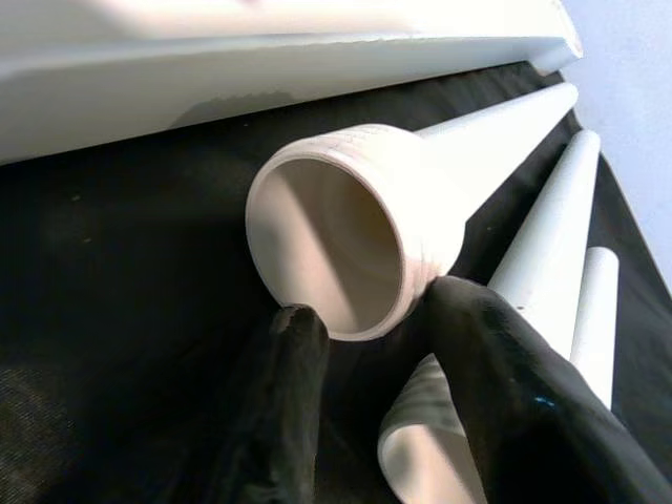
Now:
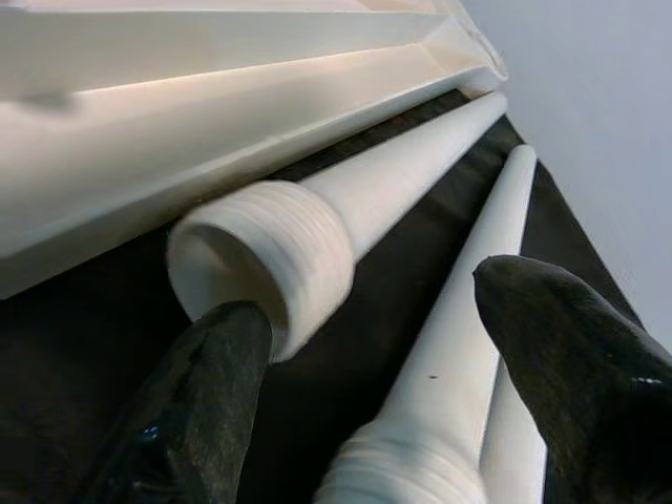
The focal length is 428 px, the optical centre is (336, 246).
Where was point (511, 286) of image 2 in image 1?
on the gripper
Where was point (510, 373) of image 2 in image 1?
on the gripper
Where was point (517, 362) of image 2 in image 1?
on the gripper
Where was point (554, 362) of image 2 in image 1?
on the gripper
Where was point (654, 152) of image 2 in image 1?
out of view
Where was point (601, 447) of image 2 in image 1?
on the gripper
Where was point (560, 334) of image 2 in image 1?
on the gripper
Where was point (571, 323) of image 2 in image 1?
on the gripper
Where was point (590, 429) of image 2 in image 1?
on the gripper
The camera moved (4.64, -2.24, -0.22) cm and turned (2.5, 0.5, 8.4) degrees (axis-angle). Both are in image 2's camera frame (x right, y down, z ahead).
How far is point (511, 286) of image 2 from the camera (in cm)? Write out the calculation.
Match in image 1: it moves with the camera, so can't triangulate
Depth by eye ≈ 8.5 cm
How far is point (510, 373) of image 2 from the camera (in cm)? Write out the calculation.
Match in image 1: it moves with the camera, so can't triangulate
Depth by eye ≈ 8.6 cm
